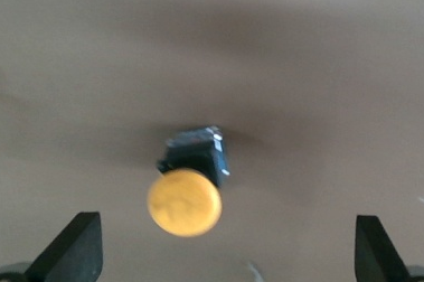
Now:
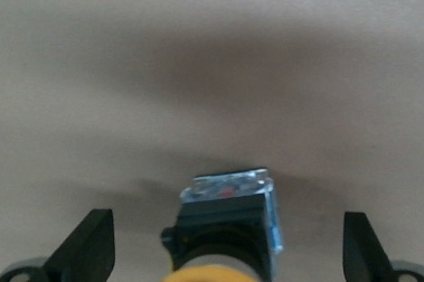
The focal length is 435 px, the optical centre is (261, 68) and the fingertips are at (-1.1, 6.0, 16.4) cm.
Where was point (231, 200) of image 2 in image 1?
[196, 144]
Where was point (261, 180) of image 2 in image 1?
[214, 134]
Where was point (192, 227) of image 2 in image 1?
[173, 159]
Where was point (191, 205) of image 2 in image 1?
[173, 148]
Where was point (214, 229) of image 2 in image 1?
[185, 160]
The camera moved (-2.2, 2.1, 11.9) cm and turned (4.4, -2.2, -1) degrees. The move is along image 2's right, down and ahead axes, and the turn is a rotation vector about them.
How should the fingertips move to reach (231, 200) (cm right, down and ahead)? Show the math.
Same point in image 1: (196, 144)
Lens distortion: small
Without the rotation = (196, 144) rotated by (-4.4, 2.2, 1) degrees = (210, 177)
Parallax in y = 177 - 200 = -23 px
Pixels from centre = 177 - 68 = 109 px
Depth = (focal length * move down - pixels from centre * move ahead) / parallax = (435 * 2.1 - 109 * 11.9) / (-23) = (913.5 - 1297.1) / (-23) = -383.6 / (-23) = 16.7 cm
Right of the camera = (x - centre x) * depth / focal length = (231 - 261) * 16.7 / 435 = -1.2 cm
Down from the camera = (y - centre y) * depth / focal length = (200 - 68) * 16.7 / 435 = 5.1 cm
Offset = (right, down, depth) - fingertips = (-1.2, 5.1, 16.7) - (-1.1, 6.0, 16.4) = (-0.1, -0.9, 0.3) cm
Is that point where the fingertips would close? maybe
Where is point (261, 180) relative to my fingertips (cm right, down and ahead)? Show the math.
Same point in image 1: (214, 134)
Lens distortion: small
Without the rotation = (214, 134) rotated by (-4.4, 2.2, 1) degrees = (229, 168)
Parallax in x = 229 - 261 = -32 px
Pixels from centre = 229 - 261 = -32 px
Depth = (focal length * move right - pixels from centre * move ahead) / parallax = (435 * (-2.2) - (-32) * 11.9) / (-32) = (-957 - (-380.8)) / (-32) = -576.2 / (-32) = 18.0 cm
Right of the camera = (x - centre x) * depth / focal length = (261 - 261) * 18.0 / 435 = 0.0 cm
Down from the camera = (y - centre y) * depth / focal length = (180 - 68) * 18.0 / 435 = 4.6 cm
Offset = (right, down, depth) - fingertips = (0.0, 4.6, 18.0) - (-1.1, 6.0, 16.4) = (1.1, -1.4, 1.6) cm
Is that point where the fingertips would close? no
